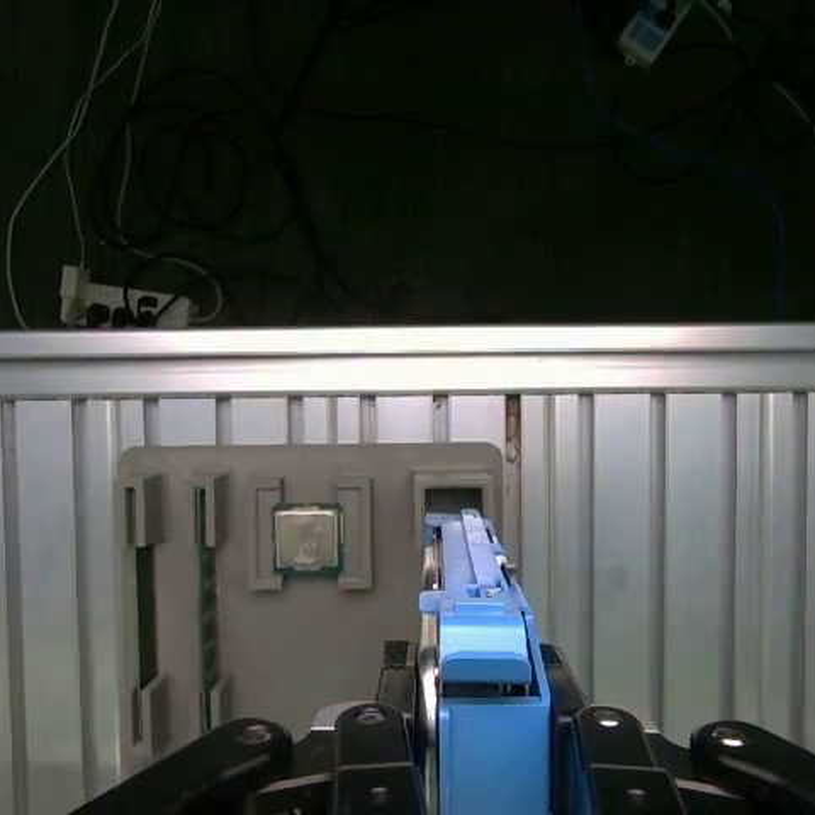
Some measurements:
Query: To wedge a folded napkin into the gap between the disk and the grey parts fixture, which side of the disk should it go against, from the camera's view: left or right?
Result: left
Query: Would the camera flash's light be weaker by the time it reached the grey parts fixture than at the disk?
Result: yes
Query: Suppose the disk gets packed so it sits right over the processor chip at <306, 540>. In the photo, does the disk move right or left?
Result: left
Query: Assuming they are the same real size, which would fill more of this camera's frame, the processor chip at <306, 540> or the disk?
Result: the disk
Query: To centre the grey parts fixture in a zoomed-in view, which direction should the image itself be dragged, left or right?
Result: right
